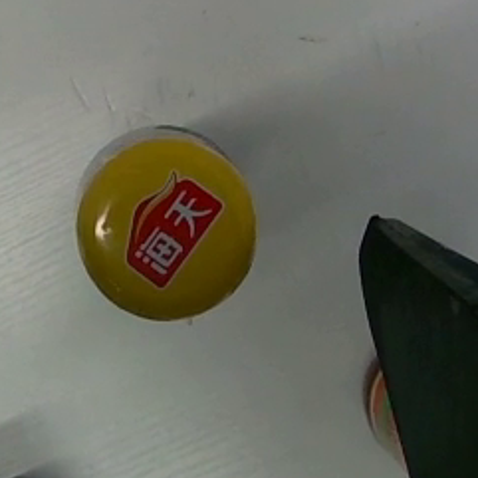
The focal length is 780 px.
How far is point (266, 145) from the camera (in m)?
0.33
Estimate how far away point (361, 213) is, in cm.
32.6
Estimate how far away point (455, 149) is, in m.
0.33
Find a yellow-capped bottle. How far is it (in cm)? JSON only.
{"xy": [169, 227], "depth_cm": 13.8}
